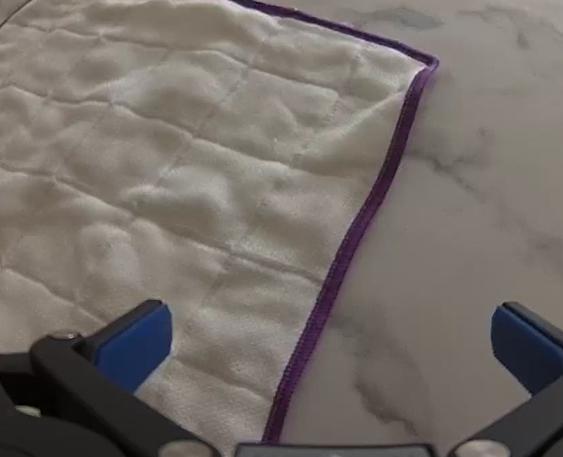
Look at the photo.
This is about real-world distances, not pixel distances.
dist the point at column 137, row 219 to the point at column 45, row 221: 47 mm
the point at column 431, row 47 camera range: 246 mm
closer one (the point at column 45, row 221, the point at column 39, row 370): the point at column 39, row 370
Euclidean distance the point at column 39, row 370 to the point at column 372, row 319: 135 mm
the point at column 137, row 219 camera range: 216 mm
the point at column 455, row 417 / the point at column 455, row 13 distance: 214 mm
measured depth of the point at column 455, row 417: 169 mm
